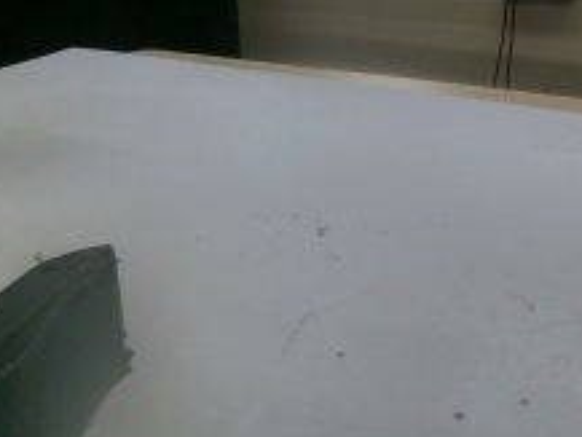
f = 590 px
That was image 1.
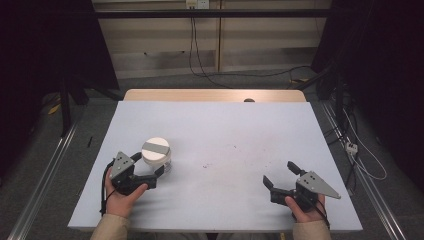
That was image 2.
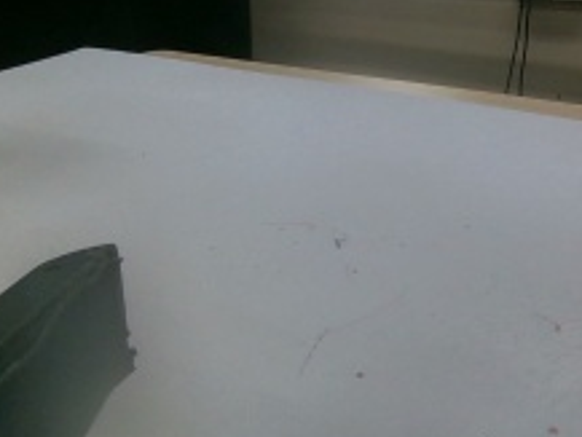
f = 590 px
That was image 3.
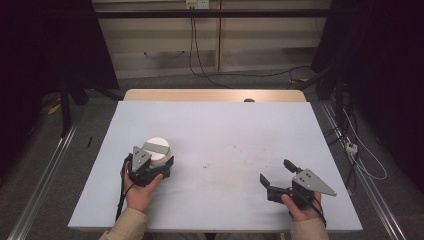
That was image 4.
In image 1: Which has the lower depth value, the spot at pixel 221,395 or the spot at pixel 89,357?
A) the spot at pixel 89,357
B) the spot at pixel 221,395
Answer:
A
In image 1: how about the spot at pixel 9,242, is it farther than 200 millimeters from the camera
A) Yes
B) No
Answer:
A
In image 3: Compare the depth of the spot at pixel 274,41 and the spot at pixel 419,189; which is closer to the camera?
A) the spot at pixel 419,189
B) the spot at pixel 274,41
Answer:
A
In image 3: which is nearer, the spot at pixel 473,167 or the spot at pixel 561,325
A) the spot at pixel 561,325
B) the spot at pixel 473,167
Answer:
A
